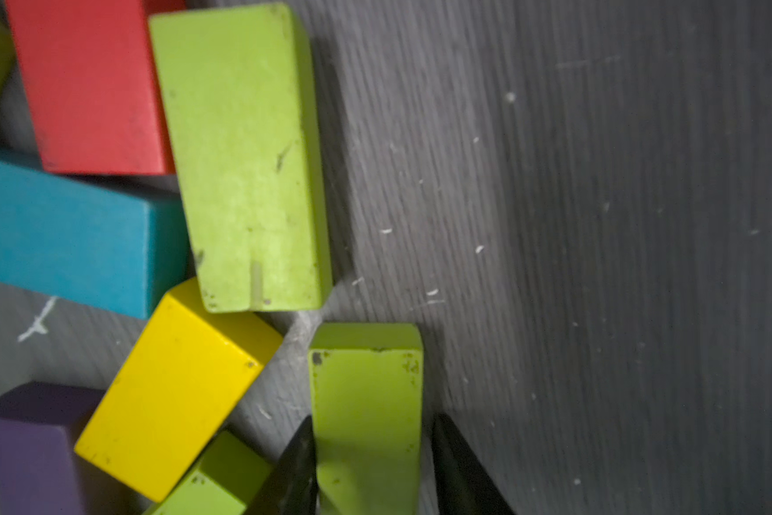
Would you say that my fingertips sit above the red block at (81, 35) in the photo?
No
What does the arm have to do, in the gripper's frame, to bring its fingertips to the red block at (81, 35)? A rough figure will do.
Left: 6cm, up: 10cm, forward: 1cm
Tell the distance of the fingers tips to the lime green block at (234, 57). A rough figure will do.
10cm
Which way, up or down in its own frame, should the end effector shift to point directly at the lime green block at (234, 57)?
Up
